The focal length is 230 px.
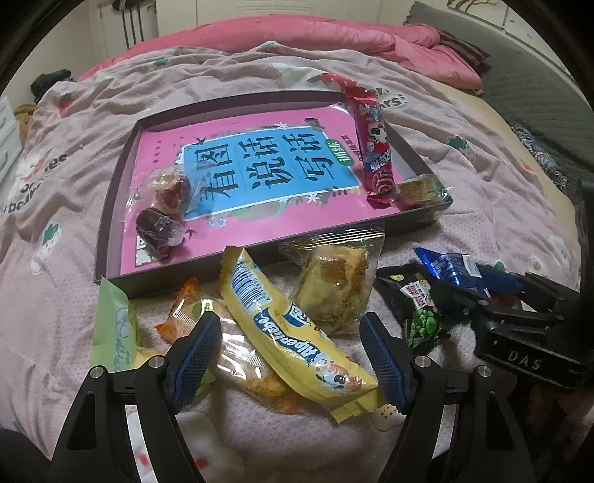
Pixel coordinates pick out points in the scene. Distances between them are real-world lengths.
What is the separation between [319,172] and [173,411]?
0.712 feet

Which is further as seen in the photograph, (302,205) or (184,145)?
(184,145)

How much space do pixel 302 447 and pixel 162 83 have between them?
0.55 meters

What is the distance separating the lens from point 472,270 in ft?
0.47

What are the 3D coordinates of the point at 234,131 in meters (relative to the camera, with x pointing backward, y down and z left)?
(-0.240, -0.147, 0.069)

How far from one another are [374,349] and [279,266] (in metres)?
0.09

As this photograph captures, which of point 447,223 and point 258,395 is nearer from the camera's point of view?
point 258,395

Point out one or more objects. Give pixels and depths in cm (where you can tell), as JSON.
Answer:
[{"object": "orange packet", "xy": [238, 357], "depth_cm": 10.8}, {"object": "clear-wrapped biscuit", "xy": [420, 190]}, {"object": "yellow snack packet", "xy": [293, 331], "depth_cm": 10.6}, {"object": "dark tray", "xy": [111, 208], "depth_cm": 14.9}, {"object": "red snack bar", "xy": [373, 149], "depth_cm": 18.0}, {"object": "clear-wrapped pastry", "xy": [334, 286]}]

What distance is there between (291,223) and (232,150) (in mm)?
114

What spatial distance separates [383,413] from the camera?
0.12m

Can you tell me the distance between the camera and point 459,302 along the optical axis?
12.1cm

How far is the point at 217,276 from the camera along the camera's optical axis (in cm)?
14.7

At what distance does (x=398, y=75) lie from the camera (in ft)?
1.25

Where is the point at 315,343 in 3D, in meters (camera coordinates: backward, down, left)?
(-0.101, 0.041, -0.011)

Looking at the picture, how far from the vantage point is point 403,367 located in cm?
6.8

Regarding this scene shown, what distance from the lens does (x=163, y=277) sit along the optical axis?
127mm

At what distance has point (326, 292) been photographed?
5.14 inches

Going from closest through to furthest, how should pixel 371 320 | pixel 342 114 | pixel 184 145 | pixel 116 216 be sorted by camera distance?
pixel 371 320, pixel 116 216, pixel 184 145, pixel 342 114
